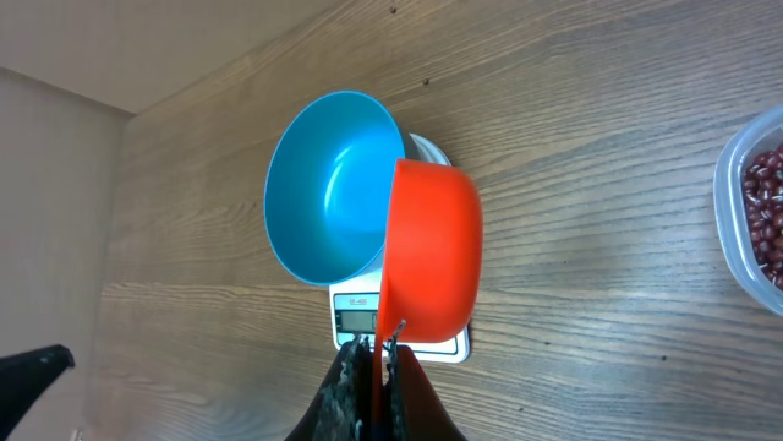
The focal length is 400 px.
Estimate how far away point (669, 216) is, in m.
0.277
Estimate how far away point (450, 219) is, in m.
0.103
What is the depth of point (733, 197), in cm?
20.3
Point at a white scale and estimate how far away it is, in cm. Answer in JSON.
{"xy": [355, 294], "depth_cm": 40.6}
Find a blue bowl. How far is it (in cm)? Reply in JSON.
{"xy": [340, 146], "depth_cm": 40.6}
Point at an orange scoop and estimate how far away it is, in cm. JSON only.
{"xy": [433, 224], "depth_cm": 10.1}
